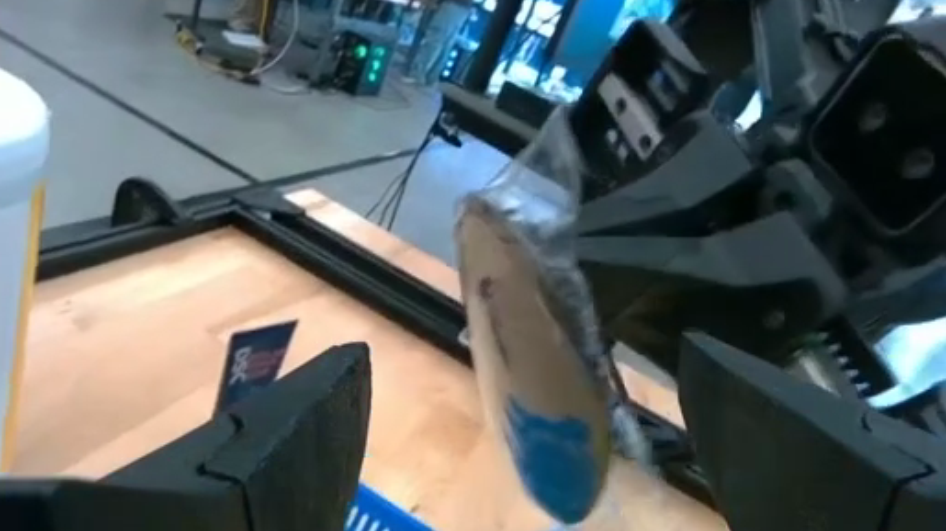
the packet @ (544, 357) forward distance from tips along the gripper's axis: 1.6cm
